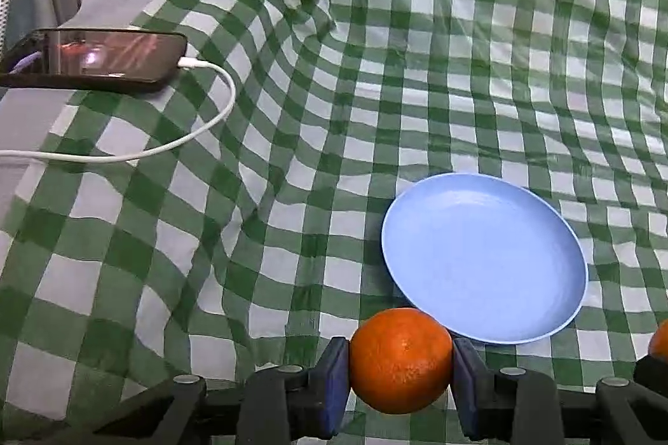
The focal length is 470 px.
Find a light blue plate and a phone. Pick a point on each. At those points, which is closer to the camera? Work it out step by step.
Light blue plate: pixel (475, 250), depth ≈ 45.4 cm
Phone: pixel (51, 58), depth ≈ 28.0 cm
Depths: 28.0 < 45.4
Closer to the camera: phone
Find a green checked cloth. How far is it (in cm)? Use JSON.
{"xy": [531, 0], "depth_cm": 62.7}
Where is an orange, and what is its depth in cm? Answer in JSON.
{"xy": [401, 350], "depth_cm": 13.4}
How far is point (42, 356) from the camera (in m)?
0.17
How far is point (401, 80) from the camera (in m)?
0.63
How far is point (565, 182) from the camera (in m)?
0.55
